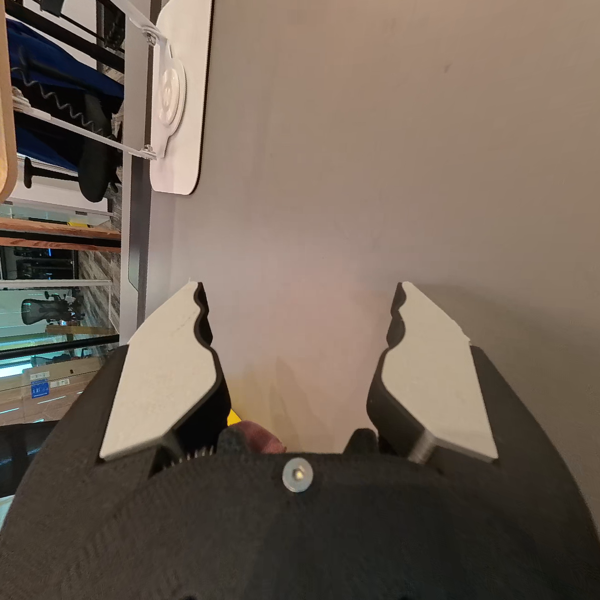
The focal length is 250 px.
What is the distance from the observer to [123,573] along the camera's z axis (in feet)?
0.125

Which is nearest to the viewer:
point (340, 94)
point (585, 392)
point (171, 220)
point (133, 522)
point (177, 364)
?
point (133, 522)

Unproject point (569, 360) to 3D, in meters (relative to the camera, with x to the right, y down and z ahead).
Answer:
(0.110, 0.025, 0.103)

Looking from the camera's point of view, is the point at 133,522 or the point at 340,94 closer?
the point at 133,522

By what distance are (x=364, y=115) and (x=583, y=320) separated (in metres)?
0.153

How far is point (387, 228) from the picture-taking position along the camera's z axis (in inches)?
5.96

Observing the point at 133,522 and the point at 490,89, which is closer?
the point at 133,522

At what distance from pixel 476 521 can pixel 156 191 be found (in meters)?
0.486

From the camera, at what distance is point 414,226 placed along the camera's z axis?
14.1cm

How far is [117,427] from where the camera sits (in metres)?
0.061

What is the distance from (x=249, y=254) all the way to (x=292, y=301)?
7.3cm

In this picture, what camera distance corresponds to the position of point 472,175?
0.121 meters

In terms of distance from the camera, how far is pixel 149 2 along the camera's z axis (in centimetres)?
37.0

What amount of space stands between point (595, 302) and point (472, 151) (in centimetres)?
8.2

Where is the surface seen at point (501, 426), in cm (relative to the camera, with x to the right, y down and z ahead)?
(4.9, 3.1, 6.1)

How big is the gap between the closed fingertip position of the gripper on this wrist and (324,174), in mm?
90

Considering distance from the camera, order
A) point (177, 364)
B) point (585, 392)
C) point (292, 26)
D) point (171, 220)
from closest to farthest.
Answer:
1. point (177, 364)
2. point (585, 392)
3. point (292, 26)
4. point (171, 220)

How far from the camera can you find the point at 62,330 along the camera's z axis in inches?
132.61

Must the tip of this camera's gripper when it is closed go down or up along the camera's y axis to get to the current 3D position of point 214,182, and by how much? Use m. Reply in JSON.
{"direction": "up", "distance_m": 0.121}

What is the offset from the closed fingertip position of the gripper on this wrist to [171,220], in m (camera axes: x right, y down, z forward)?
(-0.190, -0.107, 0.227)

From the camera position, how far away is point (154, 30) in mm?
308

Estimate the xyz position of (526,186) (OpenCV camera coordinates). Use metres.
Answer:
(0.098, -0.049, 0.109)

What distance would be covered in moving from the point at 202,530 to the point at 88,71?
222.5 centimetres

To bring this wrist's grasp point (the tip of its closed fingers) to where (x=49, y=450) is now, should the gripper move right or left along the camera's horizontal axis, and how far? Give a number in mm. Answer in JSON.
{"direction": "left", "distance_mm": 56}

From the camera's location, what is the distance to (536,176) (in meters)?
0.106

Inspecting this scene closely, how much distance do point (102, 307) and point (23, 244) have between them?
2544mm

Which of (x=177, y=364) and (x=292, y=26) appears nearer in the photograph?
(x=177, y=364)
